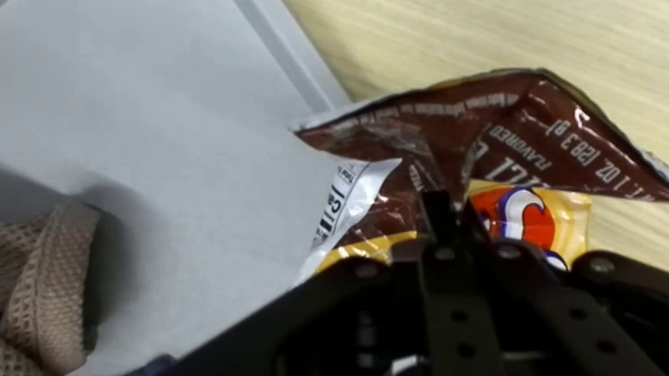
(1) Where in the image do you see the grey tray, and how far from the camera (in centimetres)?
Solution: <190, 90>, 26 cm
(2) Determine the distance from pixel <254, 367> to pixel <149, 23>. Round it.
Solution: 20 cm
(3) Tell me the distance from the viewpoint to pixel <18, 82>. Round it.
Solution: 27 cm
